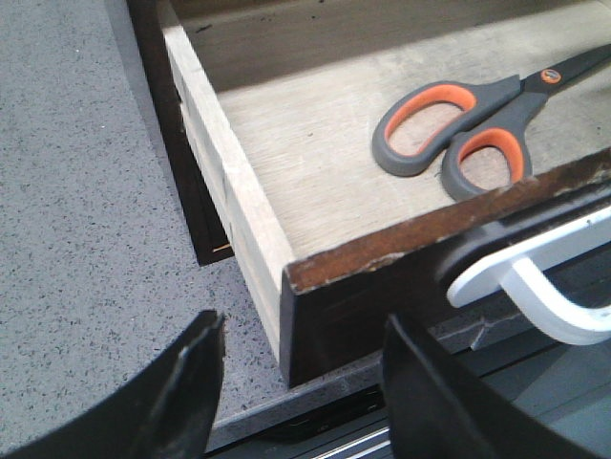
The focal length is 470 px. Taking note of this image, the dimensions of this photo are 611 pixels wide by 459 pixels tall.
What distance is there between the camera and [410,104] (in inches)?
10.26

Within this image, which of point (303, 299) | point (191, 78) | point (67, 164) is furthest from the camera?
point (67, 164)

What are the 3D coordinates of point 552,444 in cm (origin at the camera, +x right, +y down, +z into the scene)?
(3.4, 3.2, 6.5)

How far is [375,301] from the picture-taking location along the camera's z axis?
5.56 inches

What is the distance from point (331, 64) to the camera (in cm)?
29.3

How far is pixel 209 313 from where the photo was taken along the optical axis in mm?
109

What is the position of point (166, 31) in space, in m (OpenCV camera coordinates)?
(-0.061, -0.078, 0.206)

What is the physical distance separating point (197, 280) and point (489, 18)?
27.2 centimetres

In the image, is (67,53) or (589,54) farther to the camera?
(67,53)

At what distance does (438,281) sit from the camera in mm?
151

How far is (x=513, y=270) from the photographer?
156mm

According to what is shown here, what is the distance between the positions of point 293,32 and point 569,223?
217mm

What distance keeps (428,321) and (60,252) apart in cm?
27.5

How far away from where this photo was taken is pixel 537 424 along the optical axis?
71mm

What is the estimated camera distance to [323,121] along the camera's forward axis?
0.262 m

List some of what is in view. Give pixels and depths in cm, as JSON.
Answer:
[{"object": "drawer", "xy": [401, 243], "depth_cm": 12.6}, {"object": "scissors", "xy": [468, 125], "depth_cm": 25.0}, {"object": "white bracket", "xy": [544, 287], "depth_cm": 15.2}]

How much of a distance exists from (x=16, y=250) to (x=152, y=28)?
227mm

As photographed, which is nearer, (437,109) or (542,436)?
(542,436)
